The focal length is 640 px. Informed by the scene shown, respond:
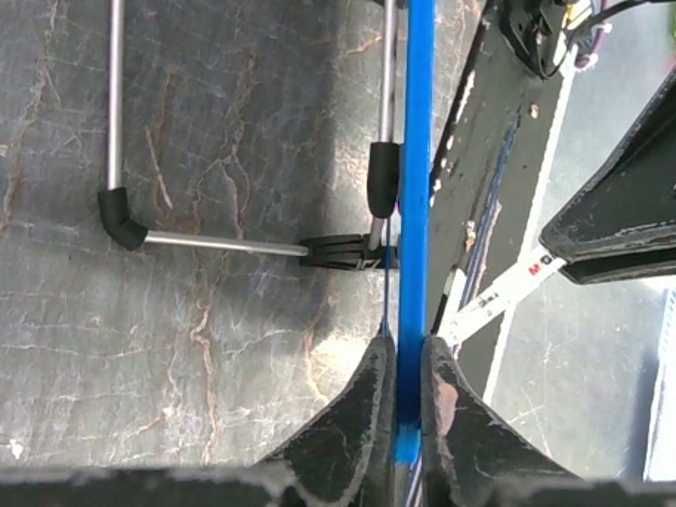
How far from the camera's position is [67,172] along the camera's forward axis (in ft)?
0.834

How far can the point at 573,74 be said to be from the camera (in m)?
0.559

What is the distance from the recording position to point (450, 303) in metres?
0.426

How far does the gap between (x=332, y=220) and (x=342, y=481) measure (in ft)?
0.920

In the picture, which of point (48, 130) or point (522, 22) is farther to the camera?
point (522, 22)

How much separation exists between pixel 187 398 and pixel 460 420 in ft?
0.705

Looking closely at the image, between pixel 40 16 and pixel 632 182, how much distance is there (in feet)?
0.708

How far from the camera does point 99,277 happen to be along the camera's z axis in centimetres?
26.2

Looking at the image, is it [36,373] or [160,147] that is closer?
[36,373]

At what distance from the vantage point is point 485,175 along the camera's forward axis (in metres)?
0.458

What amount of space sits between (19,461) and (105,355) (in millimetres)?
47

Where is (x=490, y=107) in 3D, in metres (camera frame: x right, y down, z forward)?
(0.112, -0.108, 0.463)

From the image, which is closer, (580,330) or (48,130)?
(48,130)

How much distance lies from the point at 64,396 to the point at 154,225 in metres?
0.076

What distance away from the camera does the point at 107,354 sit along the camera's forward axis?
264 millimetres

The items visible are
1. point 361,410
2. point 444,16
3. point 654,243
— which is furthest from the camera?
point 444,16

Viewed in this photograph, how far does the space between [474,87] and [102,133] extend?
0.273 m

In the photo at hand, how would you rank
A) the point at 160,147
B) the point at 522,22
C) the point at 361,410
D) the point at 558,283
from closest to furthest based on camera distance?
the point at 361,410
the point at 160,147
the point at 522,22
the point at 558,283

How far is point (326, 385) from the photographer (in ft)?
1.134

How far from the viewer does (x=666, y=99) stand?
0.180 metres

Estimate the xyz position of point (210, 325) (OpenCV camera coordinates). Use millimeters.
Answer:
(-56, 33, 297)

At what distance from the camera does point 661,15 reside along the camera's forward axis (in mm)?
736

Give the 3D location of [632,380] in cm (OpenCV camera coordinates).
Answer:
(32.0, 13.8, 65.7)
